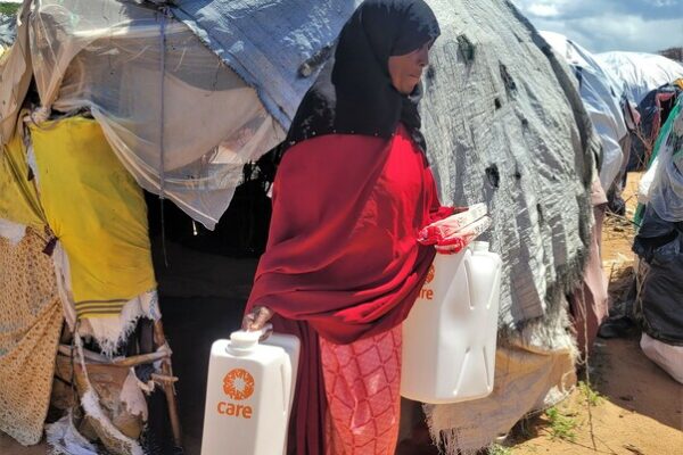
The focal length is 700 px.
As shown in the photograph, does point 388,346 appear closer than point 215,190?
Yes

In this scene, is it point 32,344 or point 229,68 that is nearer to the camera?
point 229,68

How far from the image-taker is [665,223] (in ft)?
16.0

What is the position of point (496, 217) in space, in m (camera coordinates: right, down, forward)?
(0.78, -0.05, 3.50)

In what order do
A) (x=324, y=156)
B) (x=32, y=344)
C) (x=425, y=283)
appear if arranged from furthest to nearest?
(x=32, y=344) > (x=425, y=283) > (x=324, y=156)

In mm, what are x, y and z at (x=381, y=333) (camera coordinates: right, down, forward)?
(136, 358, 2340)

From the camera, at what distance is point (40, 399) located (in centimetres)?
361

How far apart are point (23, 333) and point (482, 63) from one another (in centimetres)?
277

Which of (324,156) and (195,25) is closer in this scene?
(324,156)

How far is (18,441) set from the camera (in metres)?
3.64

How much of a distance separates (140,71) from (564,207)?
246 cm

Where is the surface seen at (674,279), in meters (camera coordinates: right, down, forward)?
(2.27, 0.35, 4.73)

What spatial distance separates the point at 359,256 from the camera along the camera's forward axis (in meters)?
2.20

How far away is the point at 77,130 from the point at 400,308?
5.65 ft

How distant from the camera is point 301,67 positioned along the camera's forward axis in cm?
303

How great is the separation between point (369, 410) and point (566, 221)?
7.31 ft

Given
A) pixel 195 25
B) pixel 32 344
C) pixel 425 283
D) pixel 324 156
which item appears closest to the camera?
pixel 324 156

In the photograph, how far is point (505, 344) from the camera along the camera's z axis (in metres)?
3.67

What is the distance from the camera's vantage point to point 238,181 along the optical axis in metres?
3.14

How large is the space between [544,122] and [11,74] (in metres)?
2.86

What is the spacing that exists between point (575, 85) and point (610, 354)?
1964 millimetres

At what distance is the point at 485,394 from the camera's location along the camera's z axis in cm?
267

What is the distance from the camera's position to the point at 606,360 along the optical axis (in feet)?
16.4
